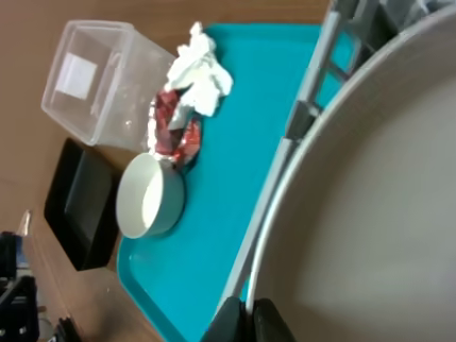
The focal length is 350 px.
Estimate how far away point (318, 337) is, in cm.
11.9
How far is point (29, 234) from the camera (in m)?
0.920
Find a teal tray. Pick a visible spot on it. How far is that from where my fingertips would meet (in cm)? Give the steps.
Where the fingertips would meet: pixel (246, 316), depth ≈ 9.5 cm
Teal tray: pixel (173, 266), depth ≈ 47.3 cm
Forward = object depth − fingertip depth = 47.3 − 9.5 = 37.8 cm
Right of the fingertips ≈ -10.1 cm
Down from the fingertips ≈ 7.0 cm
Distance = √(forward² + right² + down²) = √(37.8² + (-10.1)² + 7.0²) = 39.7 cm
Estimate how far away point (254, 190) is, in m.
0.397
